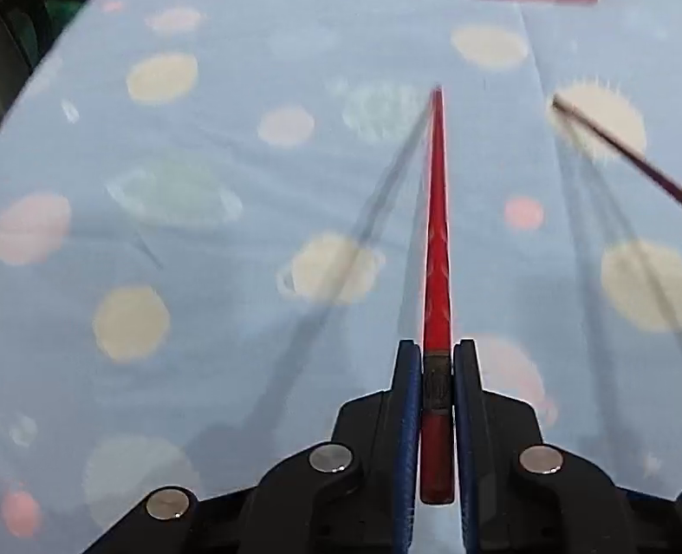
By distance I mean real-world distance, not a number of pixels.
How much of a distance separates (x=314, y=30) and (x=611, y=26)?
0.717 ft

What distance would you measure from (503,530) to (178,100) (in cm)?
27.8

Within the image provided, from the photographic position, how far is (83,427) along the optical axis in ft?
0.63

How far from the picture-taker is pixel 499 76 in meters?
0.29

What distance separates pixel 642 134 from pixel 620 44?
9.6 centimetres

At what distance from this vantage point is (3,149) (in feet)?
0.87

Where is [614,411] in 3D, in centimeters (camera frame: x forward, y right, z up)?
(19.1, 10.8, -5.7)

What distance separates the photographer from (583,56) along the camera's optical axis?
0.30 m

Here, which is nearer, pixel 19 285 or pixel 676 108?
pixel 19 285

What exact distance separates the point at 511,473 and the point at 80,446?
0.18m

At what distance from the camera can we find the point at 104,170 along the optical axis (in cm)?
25.6

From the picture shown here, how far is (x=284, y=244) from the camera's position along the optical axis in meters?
0.23

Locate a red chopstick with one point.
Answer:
[437, 224]

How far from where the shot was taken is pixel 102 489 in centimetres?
17.9

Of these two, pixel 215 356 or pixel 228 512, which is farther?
pixel 215 356

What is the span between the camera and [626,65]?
30.0 centimetres

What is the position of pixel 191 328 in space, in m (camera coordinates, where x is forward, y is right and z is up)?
(0.214, -0.062, -0.022)

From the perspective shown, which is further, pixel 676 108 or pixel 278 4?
pixel 278 4
